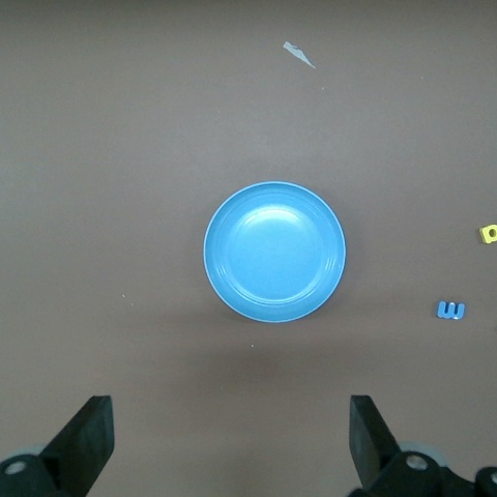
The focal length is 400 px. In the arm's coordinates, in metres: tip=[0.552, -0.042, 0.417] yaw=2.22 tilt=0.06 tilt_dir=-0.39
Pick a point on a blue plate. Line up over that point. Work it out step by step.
Blue plate: pixel (273, 242)
Going straight down, the gripper lands at: (266, 261)
Offset right in the image ≈ 0.011 m
Offset up in the image ≈ 0.026 m
Image right, in the arm's axes = (cos(yaw), sin(yaw)) = (cos(2.22), sin(2.22)) = (-0.605, 0.797)
Image up, in the arm's axes = (-sin(yaw), cos(yaw)) = (-0.797, -0.605)
Move = offset right × image right + offset up × image up = 0.011 × (-0.605, 0.797) + 0.026 × (-0.797, -0.605) = (-0.027, -0.007) m
New position = tip + move = (0.552, -0.042) + (-0.027, -0.007) = (0.525, -0.049) m
Distance to move = √((-0.027)² + (-0.007)²) = 0.028 m
Lined up before moving (within 0.02 m)? 0.028 ≥ 0.02, so no
